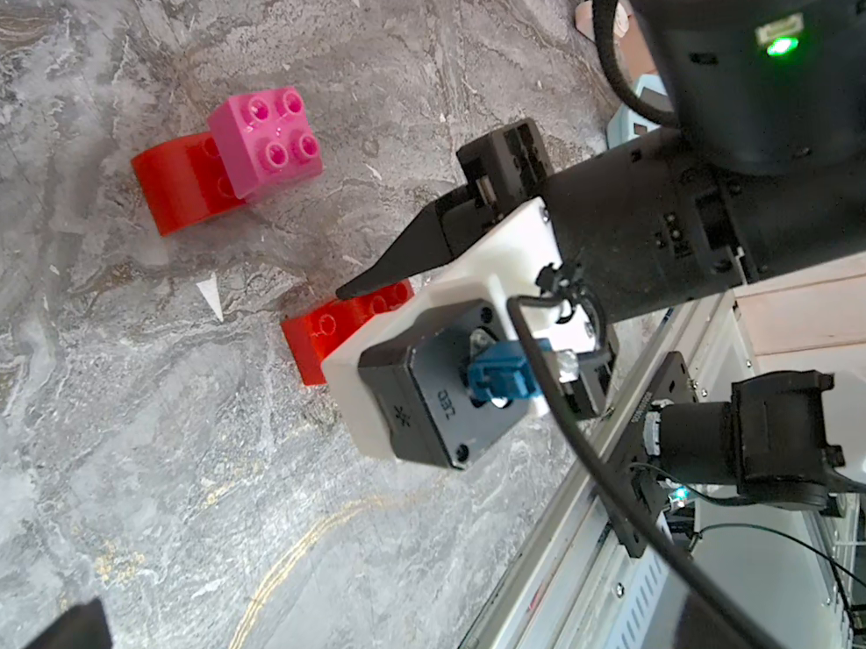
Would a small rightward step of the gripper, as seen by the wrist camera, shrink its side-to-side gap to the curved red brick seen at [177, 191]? no
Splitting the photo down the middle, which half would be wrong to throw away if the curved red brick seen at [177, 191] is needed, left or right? left
